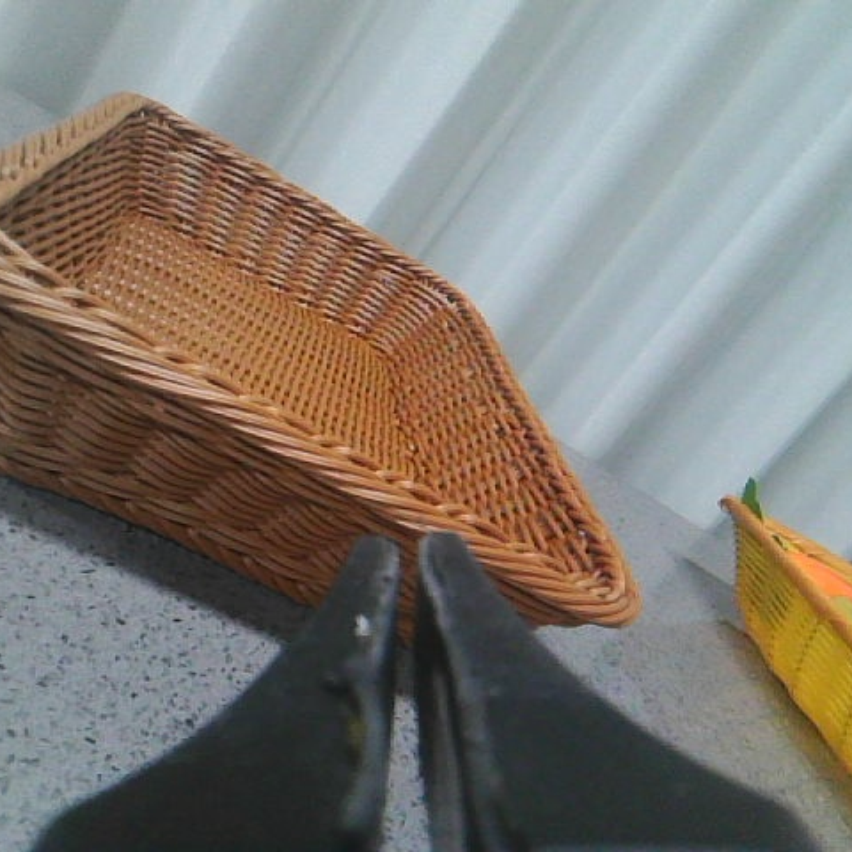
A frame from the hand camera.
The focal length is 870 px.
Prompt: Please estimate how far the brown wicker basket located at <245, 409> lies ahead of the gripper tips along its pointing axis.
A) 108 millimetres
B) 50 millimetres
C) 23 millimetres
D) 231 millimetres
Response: A) 108 millimetres

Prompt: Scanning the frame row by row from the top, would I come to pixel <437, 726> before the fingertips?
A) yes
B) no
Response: B) no

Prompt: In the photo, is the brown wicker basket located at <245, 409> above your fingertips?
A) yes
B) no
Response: A) yes

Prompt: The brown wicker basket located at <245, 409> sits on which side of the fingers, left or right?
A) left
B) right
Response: A) left

